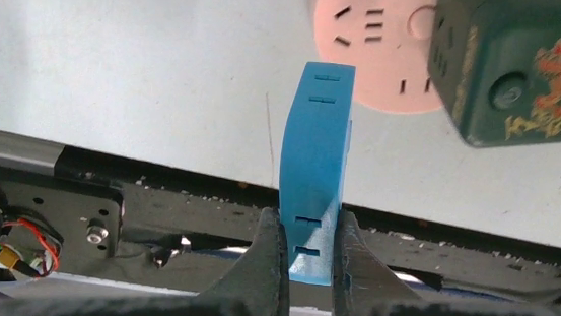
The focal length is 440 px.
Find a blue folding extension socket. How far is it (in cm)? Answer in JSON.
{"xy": [316, 143], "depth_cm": 11.3}
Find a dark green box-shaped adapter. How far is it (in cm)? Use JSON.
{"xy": [540, 30], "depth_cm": 13.9}
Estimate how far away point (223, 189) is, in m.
0.305
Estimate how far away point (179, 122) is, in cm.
26.1
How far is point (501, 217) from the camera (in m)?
0.343
